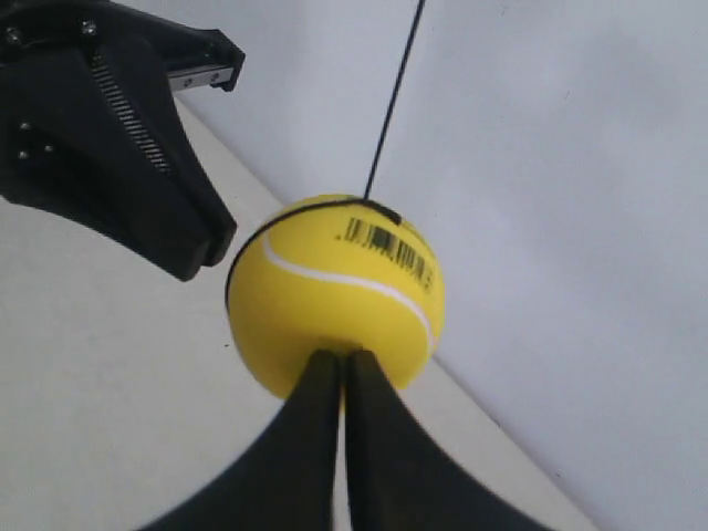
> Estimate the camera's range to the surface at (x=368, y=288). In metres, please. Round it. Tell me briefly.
Around 0.11 m.
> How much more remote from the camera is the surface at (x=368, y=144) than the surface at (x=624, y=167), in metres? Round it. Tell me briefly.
The surface at (x=368, y=144) is 0.14 m farther back.
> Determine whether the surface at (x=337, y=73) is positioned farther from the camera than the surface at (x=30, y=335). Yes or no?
yes
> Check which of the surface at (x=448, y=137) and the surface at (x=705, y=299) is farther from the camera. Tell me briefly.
That's the surface at (x=448, y=137).
